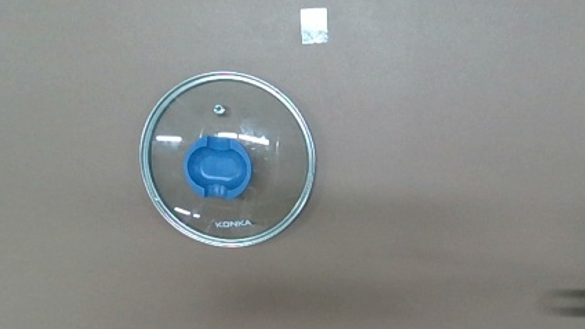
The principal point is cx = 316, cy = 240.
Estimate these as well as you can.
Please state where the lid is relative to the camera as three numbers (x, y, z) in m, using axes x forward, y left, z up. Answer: (0.491, 0.082, 0.060)
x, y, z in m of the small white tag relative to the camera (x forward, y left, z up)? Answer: (0.499, 0.003, 0.200)
